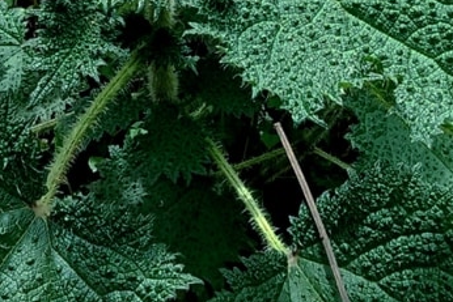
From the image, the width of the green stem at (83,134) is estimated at 1cm.
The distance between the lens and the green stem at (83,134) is 69cm.
